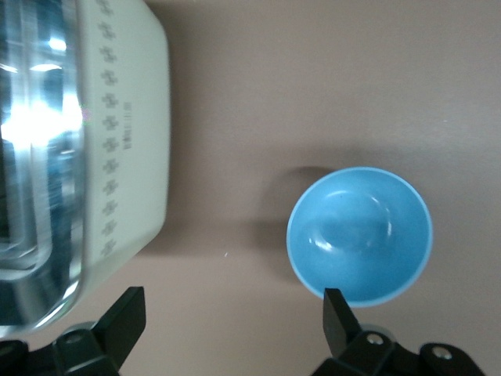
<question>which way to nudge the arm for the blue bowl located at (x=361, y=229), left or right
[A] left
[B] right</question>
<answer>B</answer>
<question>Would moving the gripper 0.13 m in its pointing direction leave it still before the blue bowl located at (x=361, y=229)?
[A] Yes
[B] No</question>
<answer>A</answer>
